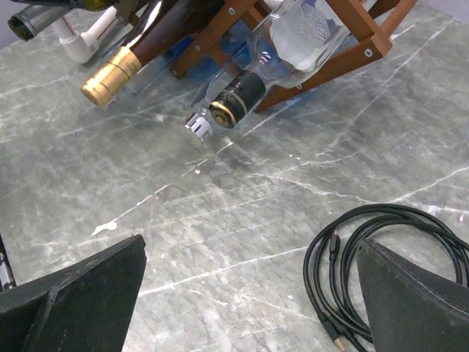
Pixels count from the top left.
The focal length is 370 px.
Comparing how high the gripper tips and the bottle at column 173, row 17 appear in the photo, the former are lower.
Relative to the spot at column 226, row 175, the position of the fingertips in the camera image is lower.
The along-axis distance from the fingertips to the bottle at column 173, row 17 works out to 32 centimetres.
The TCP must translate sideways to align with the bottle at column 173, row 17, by 9 centimetres to the left.
